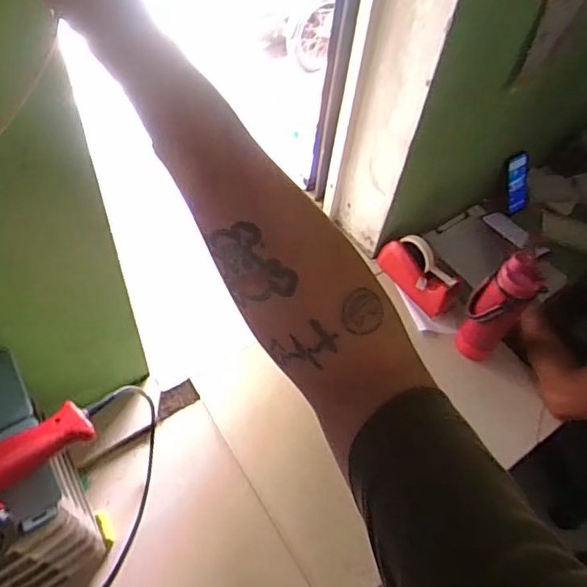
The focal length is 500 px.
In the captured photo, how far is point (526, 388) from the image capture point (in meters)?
1.037

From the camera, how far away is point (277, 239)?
281 millimetres

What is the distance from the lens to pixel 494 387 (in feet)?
3.389

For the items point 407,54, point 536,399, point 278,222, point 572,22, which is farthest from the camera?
point 536,399

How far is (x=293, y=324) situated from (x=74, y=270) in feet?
1.484

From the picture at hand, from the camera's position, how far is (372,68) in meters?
0.902

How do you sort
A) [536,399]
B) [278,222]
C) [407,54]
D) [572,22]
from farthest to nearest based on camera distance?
[536,399] → [572,22] → [407,54] → [278,222]

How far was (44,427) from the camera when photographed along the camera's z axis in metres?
0.595

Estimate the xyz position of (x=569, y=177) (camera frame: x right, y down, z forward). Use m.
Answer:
(0.826, -0.350, 1.480)

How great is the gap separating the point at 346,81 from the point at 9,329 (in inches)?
28.85

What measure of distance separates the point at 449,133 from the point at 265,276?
0.957 meters

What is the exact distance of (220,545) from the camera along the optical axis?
2.693 ft

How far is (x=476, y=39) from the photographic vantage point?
0.980 metres

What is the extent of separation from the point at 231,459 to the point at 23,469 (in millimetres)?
397

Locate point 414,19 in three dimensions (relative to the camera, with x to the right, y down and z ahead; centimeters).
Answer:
(19.4, -44.3, 76.9)

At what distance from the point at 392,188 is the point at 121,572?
0.816 meters

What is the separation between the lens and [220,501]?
853mm

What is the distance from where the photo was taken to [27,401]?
633 mm

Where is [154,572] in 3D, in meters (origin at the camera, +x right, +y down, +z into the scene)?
(-0.211, 0.416, 0.801)

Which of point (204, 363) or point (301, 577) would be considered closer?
point (301, 577)

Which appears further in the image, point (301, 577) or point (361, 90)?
point (361, 90)

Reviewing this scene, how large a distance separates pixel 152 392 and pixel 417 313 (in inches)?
23.00

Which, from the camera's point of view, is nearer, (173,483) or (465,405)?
(173,483)
